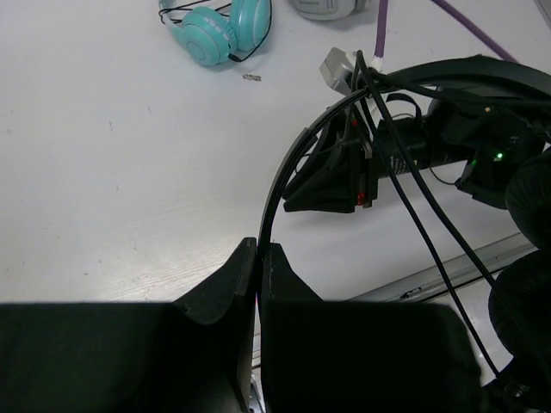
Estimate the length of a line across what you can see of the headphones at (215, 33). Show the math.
Real size ≈ 15.0 cm
Edge pixels: (171, 33), (268, 33)
Apparent size = 268 − 171 = 97 px
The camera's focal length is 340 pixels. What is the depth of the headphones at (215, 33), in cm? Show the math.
Depth = focal length × real size ÷ apparent size = 340 × 15.0 ÷ 97 = 52.6 cm
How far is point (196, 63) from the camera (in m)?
0.56
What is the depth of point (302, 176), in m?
0.39
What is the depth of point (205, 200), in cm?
51.1
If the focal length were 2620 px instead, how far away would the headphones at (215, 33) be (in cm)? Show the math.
Depth = focal length × real size ÷ apparent size = 2620 × 15.0 ÷ 97 = 405.2 cm
